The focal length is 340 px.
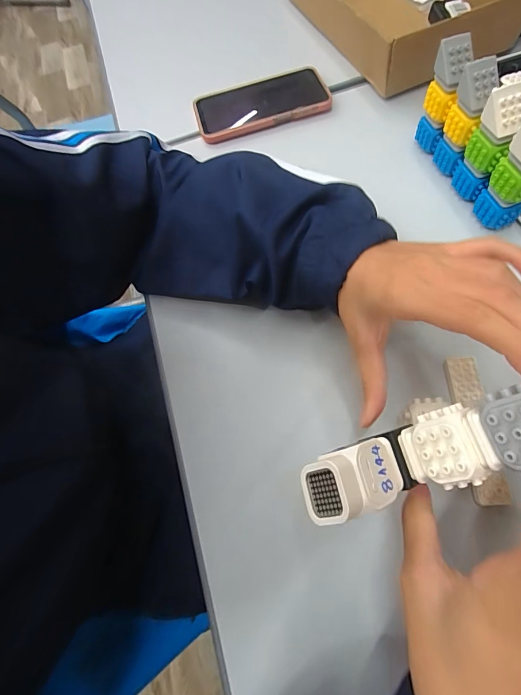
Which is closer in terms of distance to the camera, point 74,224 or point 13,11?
point 74,224

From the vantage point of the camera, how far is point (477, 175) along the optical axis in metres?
0.28

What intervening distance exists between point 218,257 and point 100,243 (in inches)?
3.80

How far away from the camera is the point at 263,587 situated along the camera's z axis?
0.27m

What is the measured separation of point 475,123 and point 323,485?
0.32 meters

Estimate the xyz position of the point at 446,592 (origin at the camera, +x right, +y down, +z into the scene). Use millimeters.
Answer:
(87, 107, 170)

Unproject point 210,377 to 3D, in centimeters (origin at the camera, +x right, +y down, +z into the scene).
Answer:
(-4.0, 1.9, 32.6)

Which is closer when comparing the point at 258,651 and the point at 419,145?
the point at 258,651

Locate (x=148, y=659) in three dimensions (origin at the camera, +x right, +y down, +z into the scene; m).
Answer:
(-0.098, 0.284, 0.415)

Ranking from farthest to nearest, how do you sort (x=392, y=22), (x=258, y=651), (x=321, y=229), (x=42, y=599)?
(x=392, y=22) > (x=42, y=599) > (x=258, y=651) > (x=321, y=229)

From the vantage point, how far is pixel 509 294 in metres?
0.15

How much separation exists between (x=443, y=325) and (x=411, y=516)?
0.11 meters

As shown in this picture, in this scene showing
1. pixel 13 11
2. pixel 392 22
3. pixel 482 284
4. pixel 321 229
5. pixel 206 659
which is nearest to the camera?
pixel 482 284

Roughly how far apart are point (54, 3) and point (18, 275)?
2.31m

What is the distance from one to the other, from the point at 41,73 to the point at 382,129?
1.88 meters

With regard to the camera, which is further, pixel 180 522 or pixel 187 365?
pixel 180 522

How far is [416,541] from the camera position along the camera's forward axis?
0.20 metres

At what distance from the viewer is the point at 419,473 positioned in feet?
0.63

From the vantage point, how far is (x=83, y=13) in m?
1.57

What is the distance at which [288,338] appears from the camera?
0.32m

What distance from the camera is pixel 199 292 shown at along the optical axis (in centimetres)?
30.5

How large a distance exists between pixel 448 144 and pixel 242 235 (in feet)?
0.78

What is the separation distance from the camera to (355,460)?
176 mm
